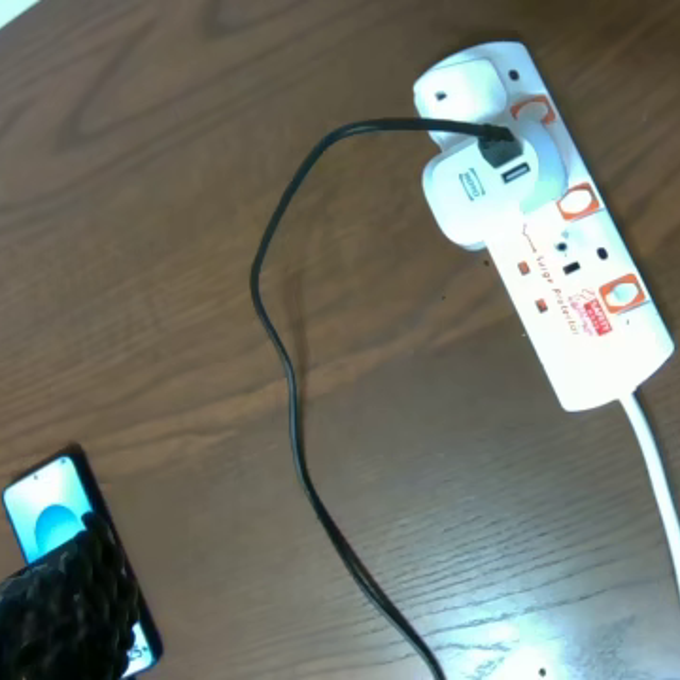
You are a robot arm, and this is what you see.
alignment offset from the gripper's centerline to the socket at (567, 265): 3.2 inches right, 1.1 inches down
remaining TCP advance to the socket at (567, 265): 9.3 inches
